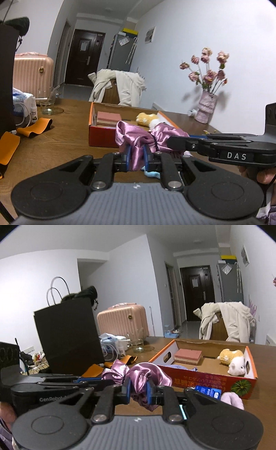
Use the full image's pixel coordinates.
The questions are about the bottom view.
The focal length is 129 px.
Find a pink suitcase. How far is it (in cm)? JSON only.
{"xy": [123, 321], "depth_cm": 74.0}
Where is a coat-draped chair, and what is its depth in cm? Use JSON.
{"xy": [226, 322], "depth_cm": 95.2}
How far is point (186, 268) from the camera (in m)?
3.782
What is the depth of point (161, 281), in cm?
282.7
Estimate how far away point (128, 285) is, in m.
2.985
